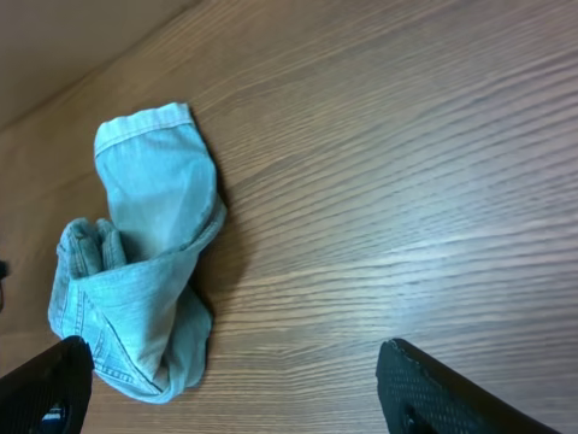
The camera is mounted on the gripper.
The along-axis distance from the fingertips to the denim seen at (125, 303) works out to 208 millimeters.
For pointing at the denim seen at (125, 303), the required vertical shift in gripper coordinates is down.
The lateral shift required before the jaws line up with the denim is 96 millimeters left.
